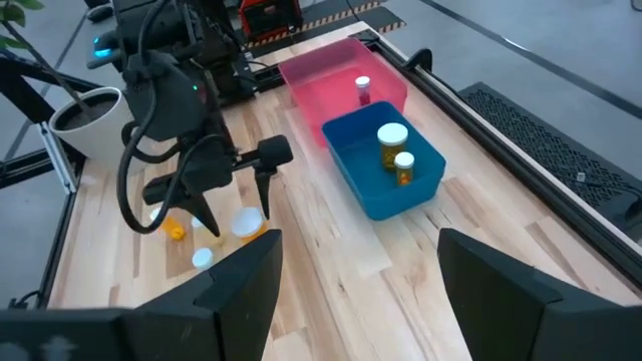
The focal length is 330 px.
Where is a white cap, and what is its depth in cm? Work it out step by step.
Pixel: (393, 131)
Edge pixels: (377, 134), (407, 134)
Size in pixels = 407 - 377 = 30 px
Physical size: about 4.6 cm
Depth = focal length * physical size / size in pixels = 330 * 4.6 / 30 = 50.6 cm
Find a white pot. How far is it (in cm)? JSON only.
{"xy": [94, 138], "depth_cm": 59.8}
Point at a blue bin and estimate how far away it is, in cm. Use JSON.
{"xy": [386, 199], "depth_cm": 44.5}
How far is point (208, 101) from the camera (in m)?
0.356
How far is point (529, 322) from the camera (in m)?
0.060
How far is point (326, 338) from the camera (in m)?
0.386
